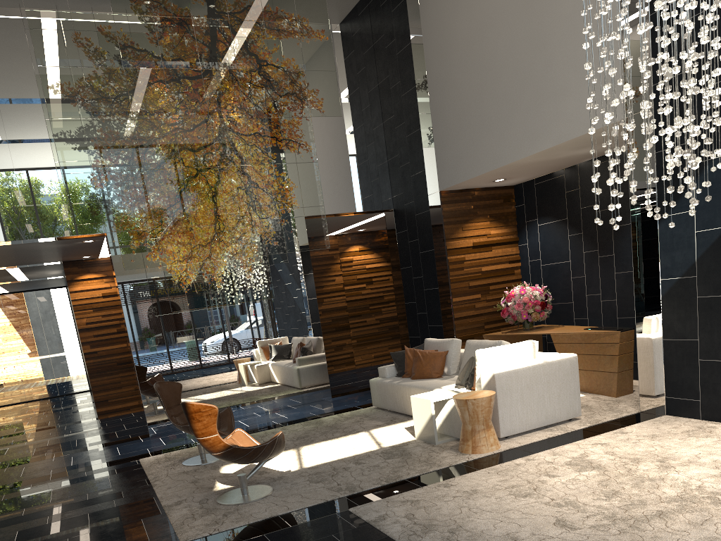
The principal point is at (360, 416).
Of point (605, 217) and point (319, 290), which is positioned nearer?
point (605, 217)

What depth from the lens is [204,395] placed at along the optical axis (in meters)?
8.83

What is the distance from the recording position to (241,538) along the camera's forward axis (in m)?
4.29

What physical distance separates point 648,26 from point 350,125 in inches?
241

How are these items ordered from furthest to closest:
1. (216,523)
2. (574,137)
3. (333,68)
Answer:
(333,68) > (574,137) > (216,523)

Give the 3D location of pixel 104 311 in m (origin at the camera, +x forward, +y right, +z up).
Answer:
(10.80, -4.55, 1.87)

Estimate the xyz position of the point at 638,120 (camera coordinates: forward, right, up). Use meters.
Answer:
(5.51, 2.52, 2.69)

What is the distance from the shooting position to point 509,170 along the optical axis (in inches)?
299

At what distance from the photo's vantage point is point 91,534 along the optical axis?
4833mm

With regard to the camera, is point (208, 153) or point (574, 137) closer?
point (574, 137)

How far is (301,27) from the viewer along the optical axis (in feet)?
25.8

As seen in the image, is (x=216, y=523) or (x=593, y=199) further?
(x=593, y=199)

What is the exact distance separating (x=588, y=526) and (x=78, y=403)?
42.2ft

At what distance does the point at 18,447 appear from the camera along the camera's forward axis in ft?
30.4

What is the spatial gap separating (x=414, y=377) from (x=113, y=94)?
4.83 meters

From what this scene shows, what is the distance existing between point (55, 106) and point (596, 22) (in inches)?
226

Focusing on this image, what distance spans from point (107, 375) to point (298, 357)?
3.94 meters

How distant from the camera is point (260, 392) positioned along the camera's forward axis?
9.17m

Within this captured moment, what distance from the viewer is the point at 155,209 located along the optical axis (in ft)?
24.2

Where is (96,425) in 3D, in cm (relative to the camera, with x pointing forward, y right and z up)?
(1039, -452, -15)

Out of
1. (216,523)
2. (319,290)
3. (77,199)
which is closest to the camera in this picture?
(216,523)

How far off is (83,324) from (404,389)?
6472 mm

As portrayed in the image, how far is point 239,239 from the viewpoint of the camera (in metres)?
7.85
